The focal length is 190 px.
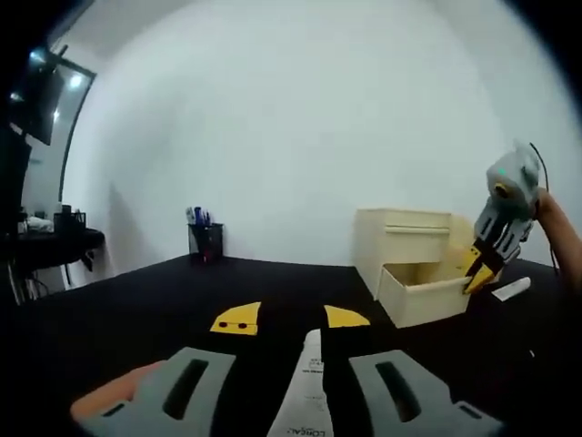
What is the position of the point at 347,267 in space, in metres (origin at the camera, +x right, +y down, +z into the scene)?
(0.138, 0.126, 0.480)

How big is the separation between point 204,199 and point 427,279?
0.59 meters

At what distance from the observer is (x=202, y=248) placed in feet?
1.44

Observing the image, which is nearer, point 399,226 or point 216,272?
point 399,226

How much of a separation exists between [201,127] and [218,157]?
139mm

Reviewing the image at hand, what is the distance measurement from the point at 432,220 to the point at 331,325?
27.8cm

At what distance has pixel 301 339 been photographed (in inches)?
7.45

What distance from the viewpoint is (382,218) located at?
28.0cm

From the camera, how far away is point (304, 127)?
0.48 meters

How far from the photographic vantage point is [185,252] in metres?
0.54

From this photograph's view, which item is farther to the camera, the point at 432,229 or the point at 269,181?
the point at 269,181

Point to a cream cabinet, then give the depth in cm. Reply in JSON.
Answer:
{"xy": [405, 232], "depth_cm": 26.5}

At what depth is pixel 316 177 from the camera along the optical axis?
48.6cm

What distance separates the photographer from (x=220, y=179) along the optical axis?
51.9 centimetres

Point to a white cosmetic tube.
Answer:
(305, 391)

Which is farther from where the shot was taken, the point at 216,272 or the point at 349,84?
the point at 349,84

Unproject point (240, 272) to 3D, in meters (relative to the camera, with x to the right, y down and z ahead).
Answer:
(-0.118, 0.116, 0.396)

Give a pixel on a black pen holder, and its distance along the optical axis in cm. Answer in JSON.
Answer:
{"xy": [206, 238], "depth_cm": 44.6}

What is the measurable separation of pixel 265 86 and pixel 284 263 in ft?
1.74

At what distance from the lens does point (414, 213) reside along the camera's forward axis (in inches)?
10.29
